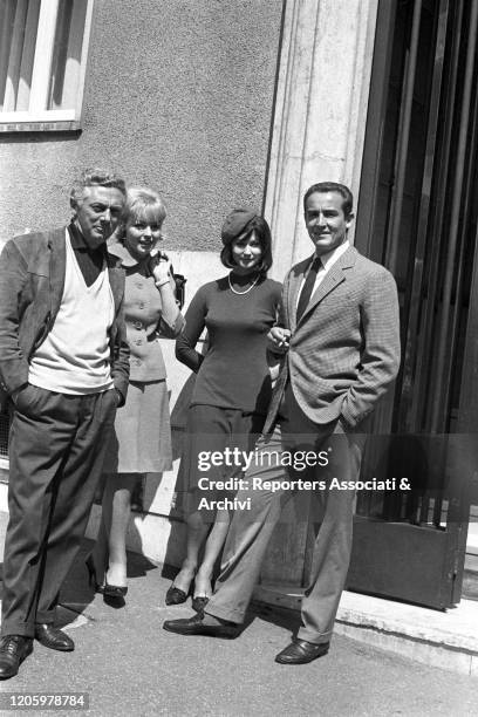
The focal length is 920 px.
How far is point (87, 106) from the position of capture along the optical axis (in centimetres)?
602

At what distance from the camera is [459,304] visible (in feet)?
15.8

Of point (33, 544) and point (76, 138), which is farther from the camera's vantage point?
point (76, 138)

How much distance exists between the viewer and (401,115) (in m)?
4.73

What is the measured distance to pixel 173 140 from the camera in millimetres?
5543

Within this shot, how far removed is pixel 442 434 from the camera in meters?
4.75

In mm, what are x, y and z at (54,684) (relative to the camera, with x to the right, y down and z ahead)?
(-654, 1157, 3248)

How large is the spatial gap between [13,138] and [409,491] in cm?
379

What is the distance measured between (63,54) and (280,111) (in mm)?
2328

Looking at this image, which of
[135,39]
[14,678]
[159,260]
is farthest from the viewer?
[135,39]

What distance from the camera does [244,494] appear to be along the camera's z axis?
405 cm

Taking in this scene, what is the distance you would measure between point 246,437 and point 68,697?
62.7 inches

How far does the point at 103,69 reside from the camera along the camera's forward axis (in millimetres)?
5938

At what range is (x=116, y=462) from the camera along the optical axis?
445cm

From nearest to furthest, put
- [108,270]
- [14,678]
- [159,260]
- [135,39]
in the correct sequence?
[14,678] → [108,270] → [159,260] → [135,39]

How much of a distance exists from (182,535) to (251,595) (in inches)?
40.0

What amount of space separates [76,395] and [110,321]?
1.20 feet

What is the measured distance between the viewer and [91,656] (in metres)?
3.59

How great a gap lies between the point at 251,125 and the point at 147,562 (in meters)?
2.54

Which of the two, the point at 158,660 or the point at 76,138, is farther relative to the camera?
the point at 76,138

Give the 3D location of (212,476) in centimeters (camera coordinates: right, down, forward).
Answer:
(-13, 57, 447)

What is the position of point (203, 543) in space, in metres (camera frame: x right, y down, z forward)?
(-0.19, 0.96, 4.77)

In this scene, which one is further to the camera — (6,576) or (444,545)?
(444,545)
